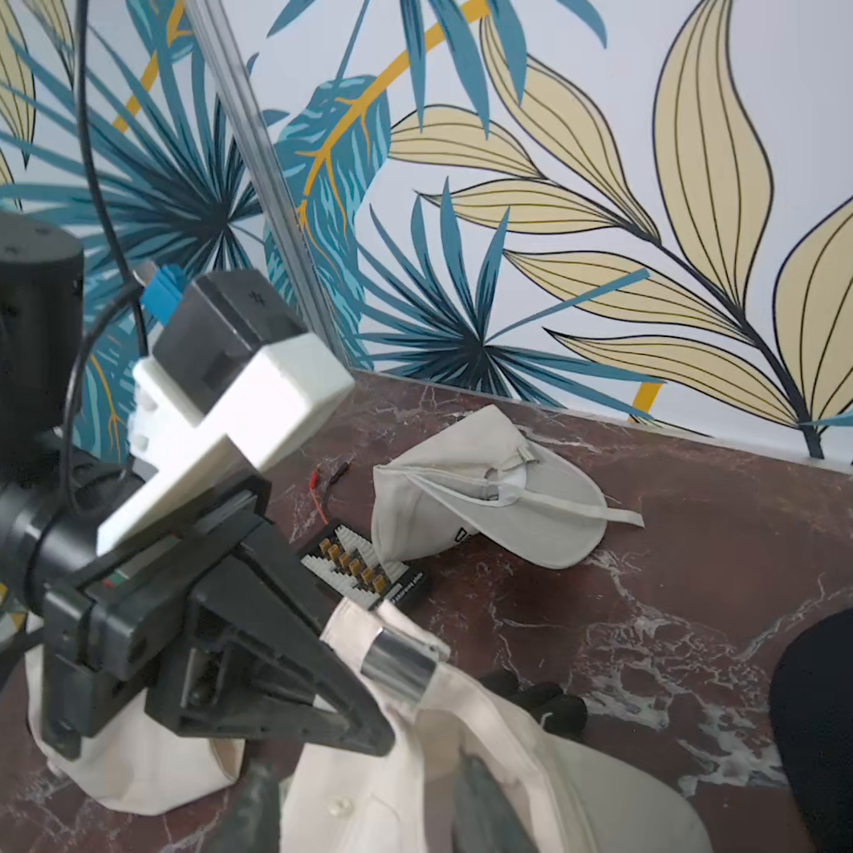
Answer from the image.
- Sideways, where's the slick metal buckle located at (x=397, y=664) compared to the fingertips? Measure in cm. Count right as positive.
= 1.0
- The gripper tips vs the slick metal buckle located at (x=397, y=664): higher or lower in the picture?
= lower
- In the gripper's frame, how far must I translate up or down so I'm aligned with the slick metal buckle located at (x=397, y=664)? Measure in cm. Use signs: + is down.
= 4.1
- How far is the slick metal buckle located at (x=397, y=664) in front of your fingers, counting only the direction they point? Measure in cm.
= 6.8
